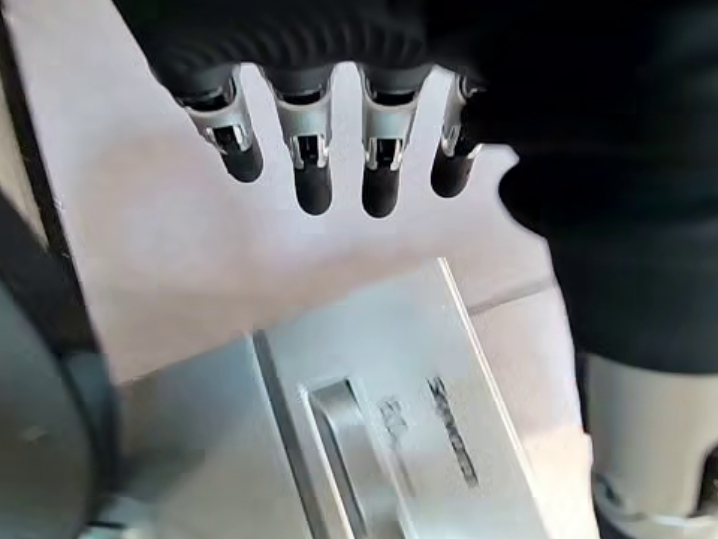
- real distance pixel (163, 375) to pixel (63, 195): 727 mm
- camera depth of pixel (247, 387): 312 mm
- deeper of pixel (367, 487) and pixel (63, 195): pixel (63, 195)
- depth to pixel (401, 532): 275 mm
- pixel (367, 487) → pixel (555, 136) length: 270 mm
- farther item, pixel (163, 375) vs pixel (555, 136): pixel (163, 375)
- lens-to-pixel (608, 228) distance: 64 mm
